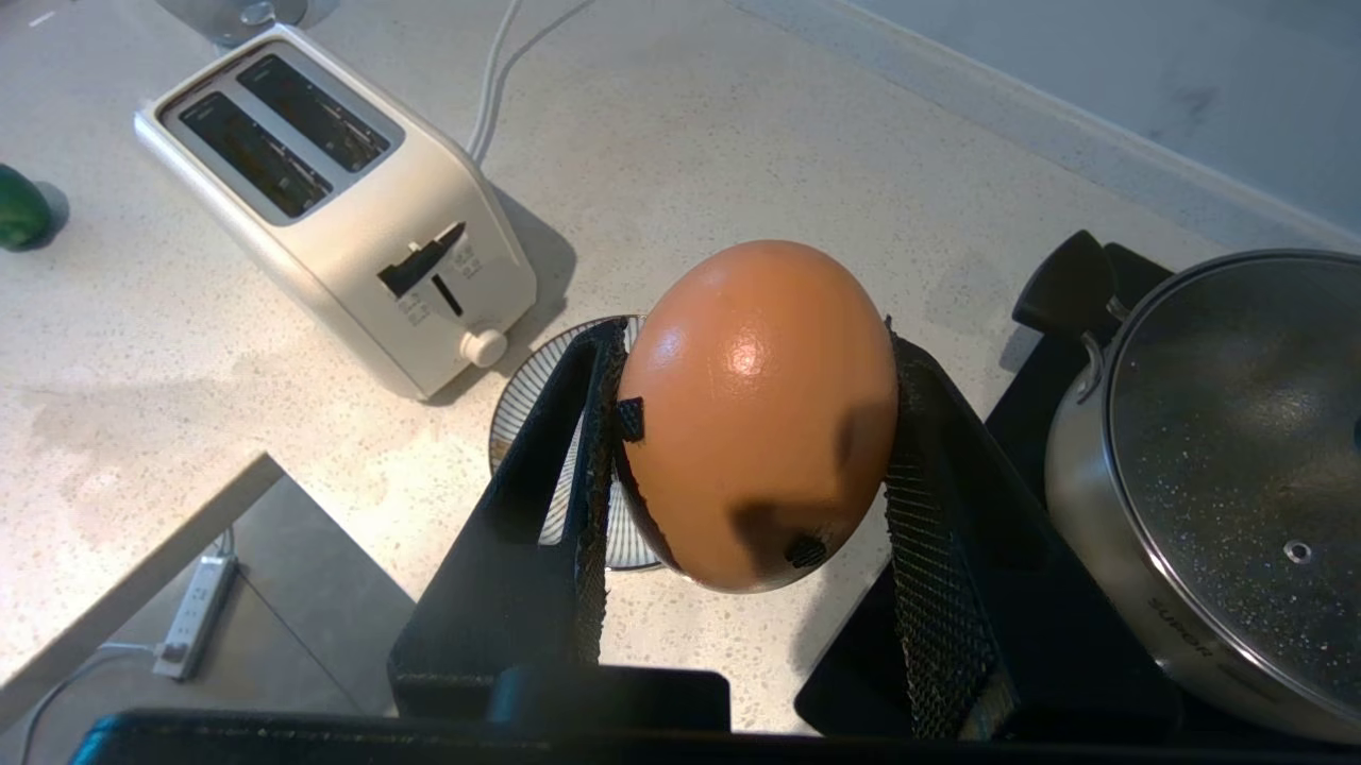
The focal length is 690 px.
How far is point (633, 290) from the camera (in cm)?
54.1
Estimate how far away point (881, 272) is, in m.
0.54
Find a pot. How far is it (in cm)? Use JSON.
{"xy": [1224, 499], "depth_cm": 32.5}
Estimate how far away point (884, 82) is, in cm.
63.1
